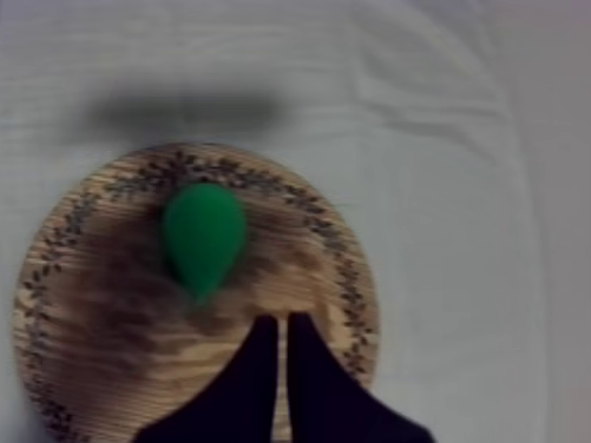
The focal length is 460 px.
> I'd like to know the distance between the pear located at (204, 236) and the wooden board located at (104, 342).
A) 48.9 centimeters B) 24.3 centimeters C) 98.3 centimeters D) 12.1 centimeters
D)
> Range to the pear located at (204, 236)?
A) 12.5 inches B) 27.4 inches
A)
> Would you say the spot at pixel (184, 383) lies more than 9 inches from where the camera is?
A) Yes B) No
A)
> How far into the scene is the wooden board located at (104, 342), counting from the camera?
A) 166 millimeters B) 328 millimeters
B)
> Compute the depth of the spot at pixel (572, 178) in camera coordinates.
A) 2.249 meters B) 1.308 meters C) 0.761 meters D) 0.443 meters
D)
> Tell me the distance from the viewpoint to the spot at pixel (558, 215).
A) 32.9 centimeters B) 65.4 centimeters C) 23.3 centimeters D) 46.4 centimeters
D)
